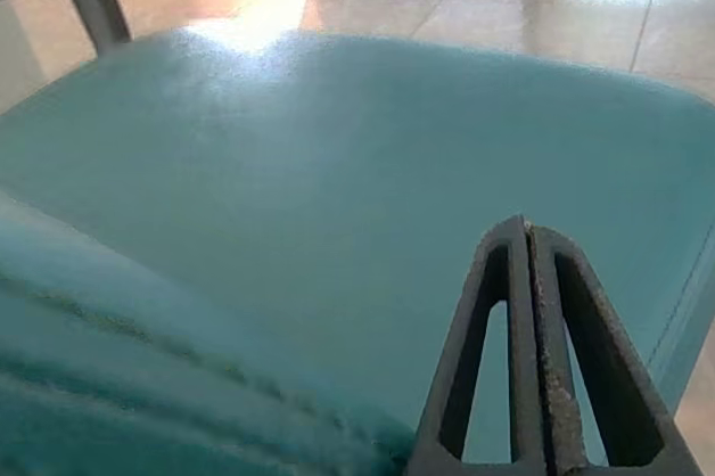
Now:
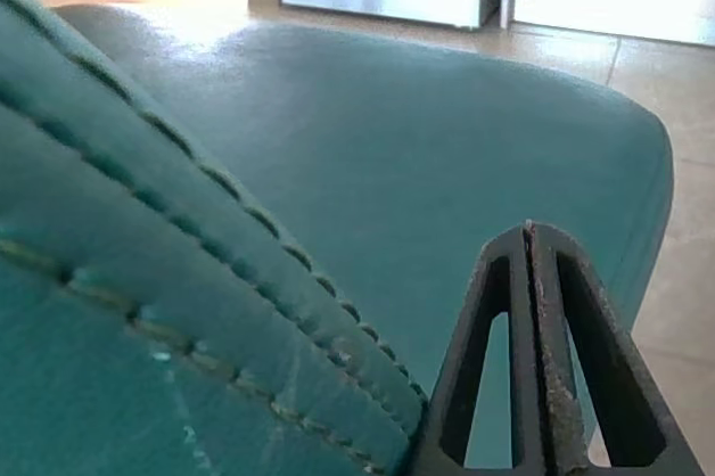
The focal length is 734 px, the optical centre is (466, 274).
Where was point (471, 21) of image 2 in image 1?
out of view
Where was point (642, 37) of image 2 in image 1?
out of view
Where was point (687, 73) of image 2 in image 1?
out of view
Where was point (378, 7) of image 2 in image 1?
out of view
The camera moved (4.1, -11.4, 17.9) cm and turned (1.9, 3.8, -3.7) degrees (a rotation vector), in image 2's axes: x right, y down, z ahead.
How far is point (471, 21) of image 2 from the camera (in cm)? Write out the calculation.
Same point in image 1: out of view, so can't triangulate
Depth by eye ≈ 208.5 cm
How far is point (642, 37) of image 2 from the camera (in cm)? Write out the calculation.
Same point in image 1: out of view, so can't triangulate
Depth by eye ≈ 205.8 cm
